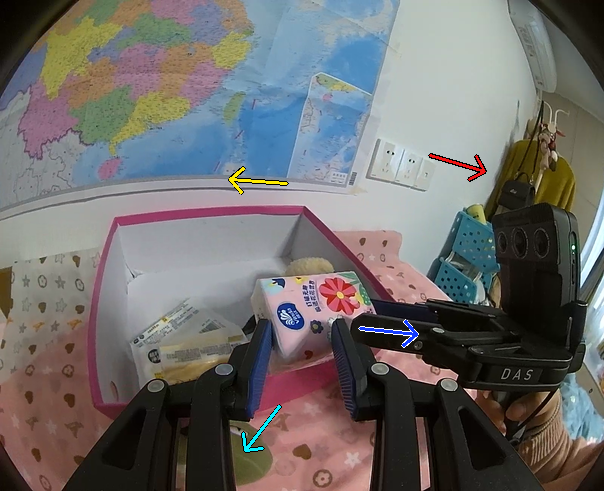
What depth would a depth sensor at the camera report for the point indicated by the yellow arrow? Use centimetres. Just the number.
31.4

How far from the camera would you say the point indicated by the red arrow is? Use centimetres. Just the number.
69.4

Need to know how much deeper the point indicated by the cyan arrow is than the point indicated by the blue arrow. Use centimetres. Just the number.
2.7

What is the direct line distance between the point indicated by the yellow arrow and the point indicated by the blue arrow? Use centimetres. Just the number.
31.1

